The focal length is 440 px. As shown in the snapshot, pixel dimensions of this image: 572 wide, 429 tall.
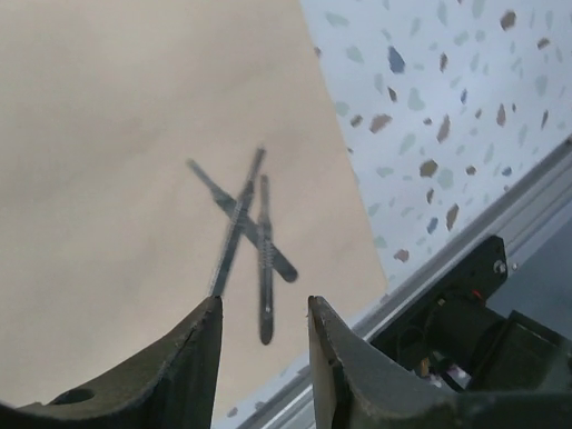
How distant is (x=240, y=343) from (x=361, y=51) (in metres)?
0.23

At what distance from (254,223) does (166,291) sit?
0.07m

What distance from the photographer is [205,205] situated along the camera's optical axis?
0.884 ft

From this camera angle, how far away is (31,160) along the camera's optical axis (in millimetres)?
213

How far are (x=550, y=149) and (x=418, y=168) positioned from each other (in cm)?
19.7

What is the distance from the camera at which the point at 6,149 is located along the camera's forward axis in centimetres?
20.6

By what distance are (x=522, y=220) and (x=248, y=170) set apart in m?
0.34

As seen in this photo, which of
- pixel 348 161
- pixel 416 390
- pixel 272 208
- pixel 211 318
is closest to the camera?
pixel 416 390

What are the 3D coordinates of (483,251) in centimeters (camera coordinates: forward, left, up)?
(43.5, -20.0, -3.8)

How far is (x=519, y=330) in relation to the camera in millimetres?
346

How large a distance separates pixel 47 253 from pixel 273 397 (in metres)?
0.23

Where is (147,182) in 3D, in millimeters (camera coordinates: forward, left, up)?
(246, 78, 18)

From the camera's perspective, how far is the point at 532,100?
41.0 centimetres

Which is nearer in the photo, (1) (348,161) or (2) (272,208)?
(2) (272,208)

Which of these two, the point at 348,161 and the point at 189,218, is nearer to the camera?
the point at 189,218

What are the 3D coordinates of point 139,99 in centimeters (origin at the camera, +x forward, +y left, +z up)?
(23.0, 7.7, 6.0)

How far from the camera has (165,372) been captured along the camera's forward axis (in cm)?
8.2

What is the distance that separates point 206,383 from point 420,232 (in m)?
0.32

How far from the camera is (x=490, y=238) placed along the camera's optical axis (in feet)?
1.46

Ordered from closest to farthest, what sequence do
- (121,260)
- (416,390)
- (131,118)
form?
1. (416,390)
2. (131,118)
3. (121,260)

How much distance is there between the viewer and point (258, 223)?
295mm

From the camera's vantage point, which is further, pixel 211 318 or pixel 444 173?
pixel 444 173

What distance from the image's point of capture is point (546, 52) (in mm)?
397
